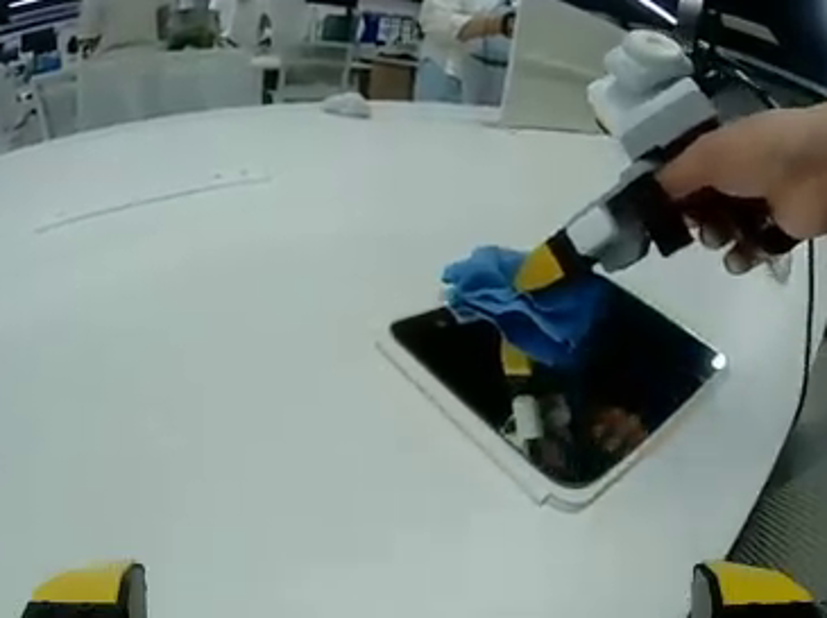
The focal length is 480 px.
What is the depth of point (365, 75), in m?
4.023
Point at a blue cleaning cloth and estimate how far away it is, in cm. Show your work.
Pixel: (547, 324)
Edge pixels: (442, 277), (592, 327)
Size in pixels = √((592 − 442)² + (327 − 277)²) = 158 px
True size ≈ 11.3 cm
Depth = focal length × true size ÷ size in pixels = 480 × 11.3 ÷ 158 = 34.3 cm
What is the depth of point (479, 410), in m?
0.258
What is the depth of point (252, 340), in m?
0.292
